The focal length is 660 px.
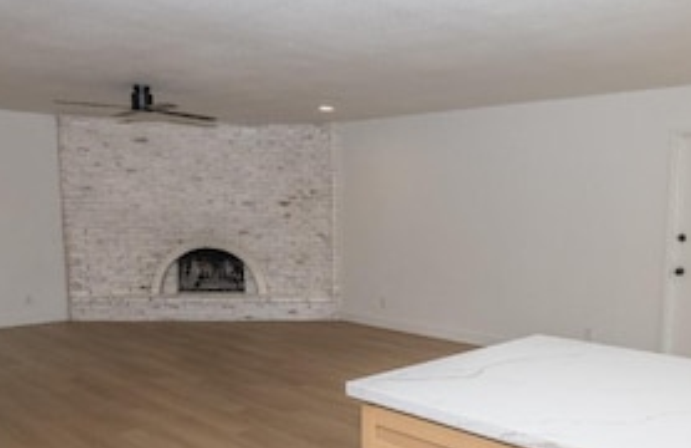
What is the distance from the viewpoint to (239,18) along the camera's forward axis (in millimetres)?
3903

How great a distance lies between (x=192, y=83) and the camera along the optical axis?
19.5 ft

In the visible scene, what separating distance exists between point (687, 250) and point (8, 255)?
24.1ft

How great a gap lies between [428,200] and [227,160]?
279 cm

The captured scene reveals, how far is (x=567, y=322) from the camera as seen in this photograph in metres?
5.93

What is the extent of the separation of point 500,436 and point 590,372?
0.63 meters

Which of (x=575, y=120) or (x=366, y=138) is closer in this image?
(x=575, y=120)

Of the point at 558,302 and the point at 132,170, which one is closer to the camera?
the point at 558,302

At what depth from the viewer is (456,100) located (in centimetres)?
643

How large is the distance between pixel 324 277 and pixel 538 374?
6793 mm

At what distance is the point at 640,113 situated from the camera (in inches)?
213

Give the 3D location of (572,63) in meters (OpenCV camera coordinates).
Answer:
(1.59, -1.10, 4.47)

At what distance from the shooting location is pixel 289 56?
4753 mm

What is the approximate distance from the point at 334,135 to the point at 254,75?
331cm

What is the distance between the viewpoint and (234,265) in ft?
30.3

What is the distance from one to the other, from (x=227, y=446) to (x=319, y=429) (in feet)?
1.91

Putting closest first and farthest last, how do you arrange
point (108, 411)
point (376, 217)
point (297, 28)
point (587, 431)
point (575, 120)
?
point (587, 431), point (297, 28), point (108, 411), point (575, 120), point (376, 217)

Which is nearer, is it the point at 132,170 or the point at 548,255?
the point at 548,255

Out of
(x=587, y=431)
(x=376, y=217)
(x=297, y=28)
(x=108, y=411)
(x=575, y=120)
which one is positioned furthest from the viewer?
(x=376, y=217)

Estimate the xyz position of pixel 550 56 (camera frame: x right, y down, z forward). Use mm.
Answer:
(1365, -1092, 4289)

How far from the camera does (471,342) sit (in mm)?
6832

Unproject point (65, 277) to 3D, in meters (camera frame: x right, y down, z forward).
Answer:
(-3.22, 0.71, 8.84)

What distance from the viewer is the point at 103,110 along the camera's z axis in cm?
757
